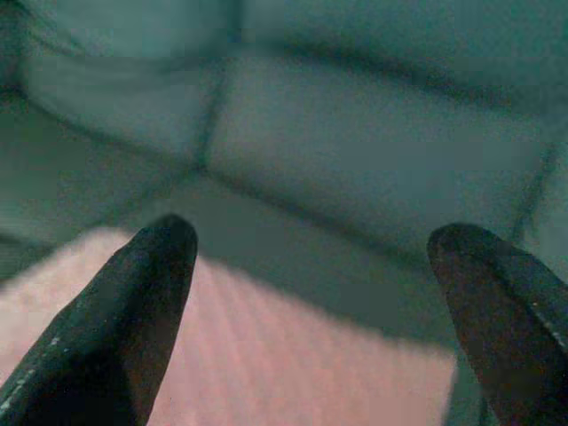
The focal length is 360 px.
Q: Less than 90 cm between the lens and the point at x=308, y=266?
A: yes
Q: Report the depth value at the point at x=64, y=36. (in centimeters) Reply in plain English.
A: Depth: 59.3 cm.
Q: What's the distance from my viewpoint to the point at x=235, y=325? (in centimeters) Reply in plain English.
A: Somewhere near 32.0 cm.
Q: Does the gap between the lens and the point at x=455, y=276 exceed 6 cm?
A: yes
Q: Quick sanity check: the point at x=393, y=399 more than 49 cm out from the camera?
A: no
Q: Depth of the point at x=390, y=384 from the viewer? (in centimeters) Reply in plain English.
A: It's about 29.7 cm away.
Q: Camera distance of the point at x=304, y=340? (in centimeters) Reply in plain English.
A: Looks like 32.1 cm.
